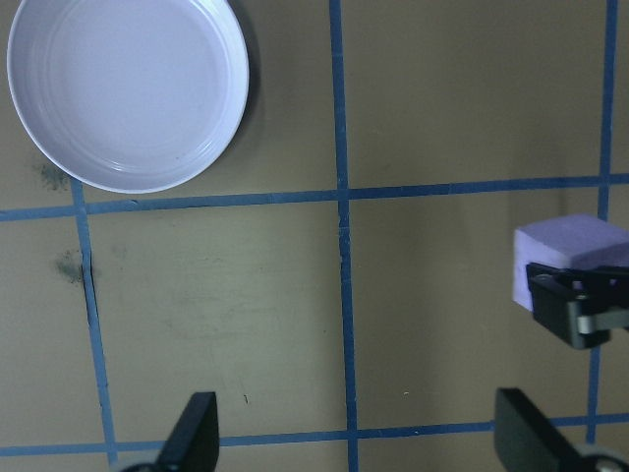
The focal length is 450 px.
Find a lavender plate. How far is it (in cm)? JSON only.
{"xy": [129, 90], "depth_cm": 39.7}
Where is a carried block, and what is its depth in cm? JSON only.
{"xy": [570, 258], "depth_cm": 30.4}
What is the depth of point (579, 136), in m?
0.411
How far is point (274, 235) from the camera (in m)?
0.422
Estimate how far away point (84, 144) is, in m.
0.399
